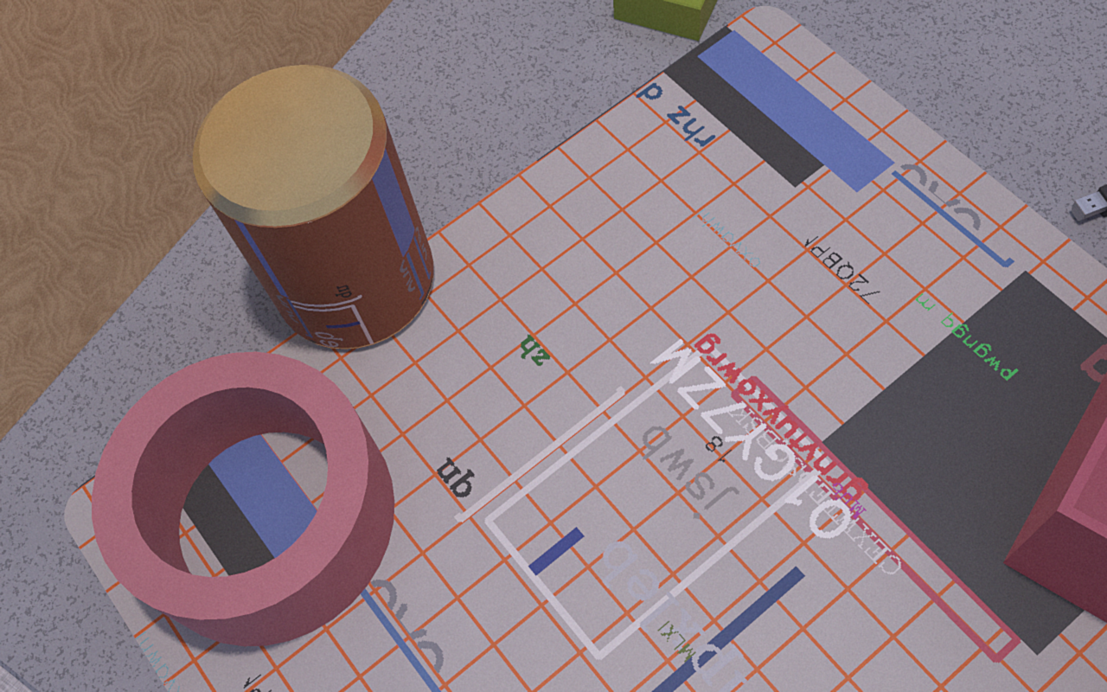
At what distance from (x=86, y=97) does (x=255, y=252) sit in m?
0.333

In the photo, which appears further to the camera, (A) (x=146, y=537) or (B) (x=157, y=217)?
(B) (x=157, y=217)

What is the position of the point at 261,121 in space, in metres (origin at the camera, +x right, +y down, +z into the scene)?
(-0.110, -0.085, 0.425)

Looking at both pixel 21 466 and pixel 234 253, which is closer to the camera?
pixel 21 466

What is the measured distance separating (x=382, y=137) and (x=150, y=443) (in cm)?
15.0

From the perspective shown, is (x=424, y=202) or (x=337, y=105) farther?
(x=424, y=202)

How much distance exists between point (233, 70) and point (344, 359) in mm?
379

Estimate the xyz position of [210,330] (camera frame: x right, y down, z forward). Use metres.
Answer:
(-0.157, -0.007, 0.516)

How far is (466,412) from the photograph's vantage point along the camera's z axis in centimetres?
48.6

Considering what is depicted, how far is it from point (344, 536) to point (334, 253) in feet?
0.351

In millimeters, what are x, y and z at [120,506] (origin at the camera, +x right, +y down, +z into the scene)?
(-164, 61, 428)

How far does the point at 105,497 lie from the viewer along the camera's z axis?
43.0cm

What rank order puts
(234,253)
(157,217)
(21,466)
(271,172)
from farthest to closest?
(157,217)
(234,253)
(21,466)
(271,172)

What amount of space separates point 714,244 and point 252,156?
209 mm

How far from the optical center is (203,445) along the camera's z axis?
47.4 cm

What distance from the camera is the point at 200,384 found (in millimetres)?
448

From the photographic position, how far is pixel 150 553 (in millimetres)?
419

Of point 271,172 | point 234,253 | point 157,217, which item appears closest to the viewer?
point 271,172

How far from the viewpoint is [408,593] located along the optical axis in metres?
0.453

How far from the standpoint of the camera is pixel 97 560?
18.51 inches

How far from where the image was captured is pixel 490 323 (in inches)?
19.84

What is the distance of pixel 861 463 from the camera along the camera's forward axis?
461 millimetres

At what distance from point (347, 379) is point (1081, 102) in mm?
365
